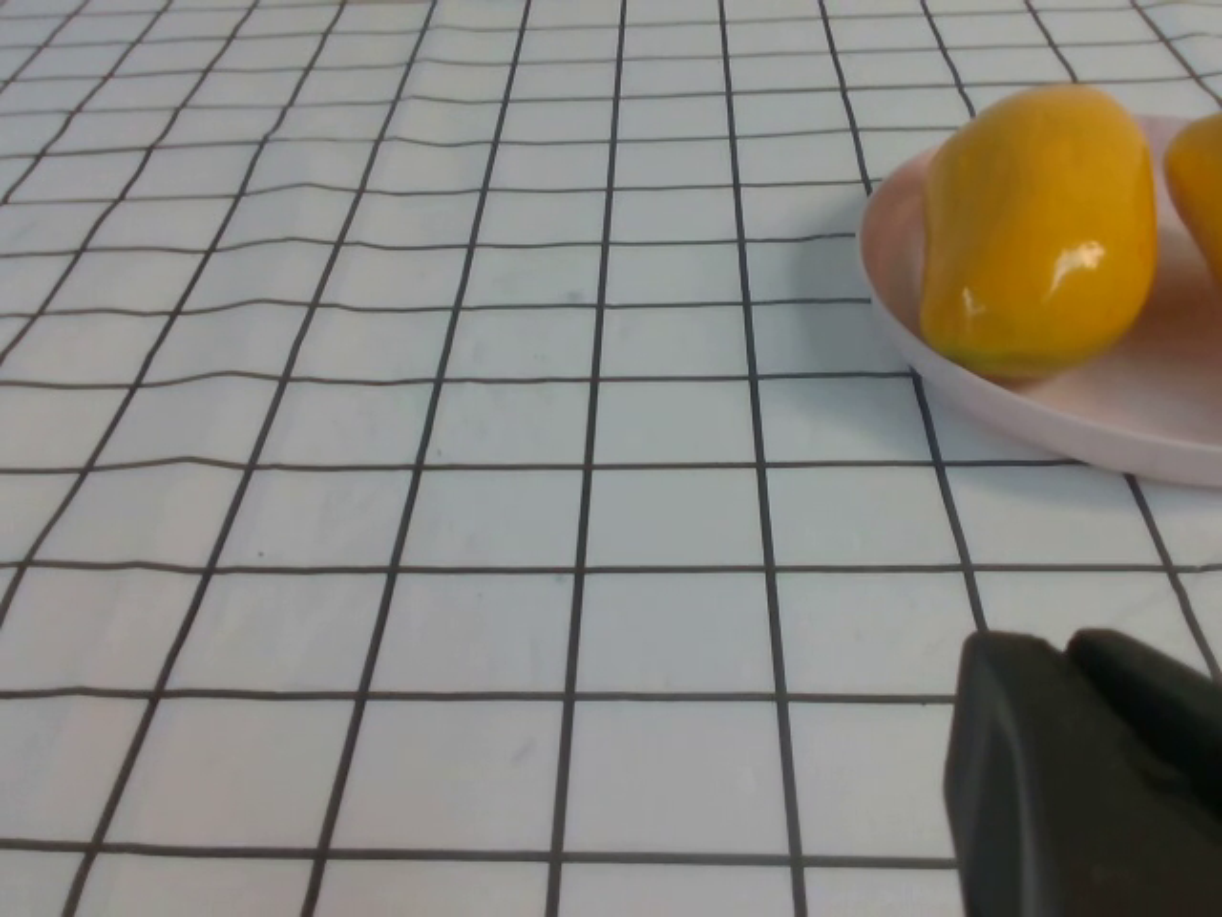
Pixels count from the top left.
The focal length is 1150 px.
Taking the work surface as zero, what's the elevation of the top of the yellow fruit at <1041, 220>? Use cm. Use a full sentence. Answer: The top of the yellow fruit at <1041, 220> is 6.7 centimetres above the work surface.
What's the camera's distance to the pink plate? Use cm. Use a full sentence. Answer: In camera coordinates, the pink plate has a depth of 32.8 centimetres.
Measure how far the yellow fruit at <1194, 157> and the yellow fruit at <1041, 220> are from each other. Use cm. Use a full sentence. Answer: The real-world distance between the yellow fruit at <1194, 157> and the yellow fruit at <1041, 220> is approximately 7.4 centimetres.
